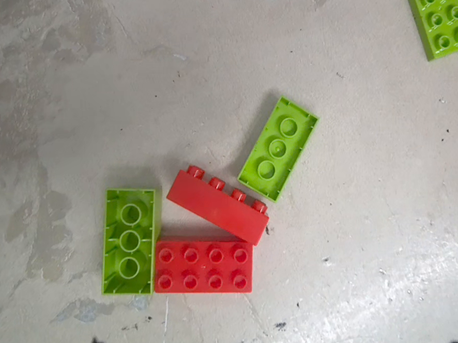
If the photo were rotated 90 degrees counterclockwise, would the lime green studded plastic brick at x=131, y=205 appear below or above the lime green lego at x=290, y=125?

Below

Seen by the camera, which item is not farther right, the lime green lego at x=290, y=125 or the lime green studded plastic brick at x=131, y=205?

The lime green studded plastic brick

If this photo were flipped upside down, would the lime green lego at x=290, y=125 appear below the lime green studded plastic brick at x=131, y=205?

Yes

Scrolling through this picture from its lower end, which of the lime green lego at x=290, y=125 or the lime green studded plastic brick at x=131, y=205 do you come across first?

The lime green studded plastic brick

